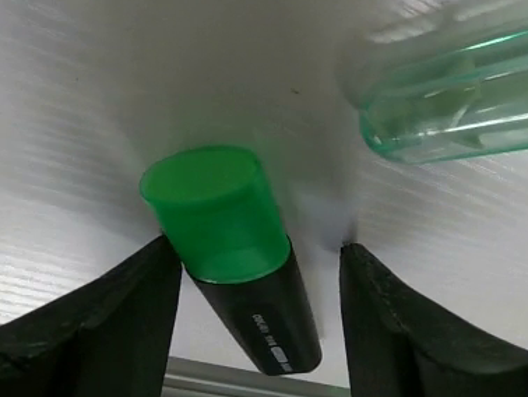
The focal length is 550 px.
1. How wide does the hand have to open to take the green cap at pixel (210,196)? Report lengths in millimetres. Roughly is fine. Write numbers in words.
Twenty-five millimetres.
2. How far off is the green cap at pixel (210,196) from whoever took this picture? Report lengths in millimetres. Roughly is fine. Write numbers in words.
One hundred fourteen millimetres.
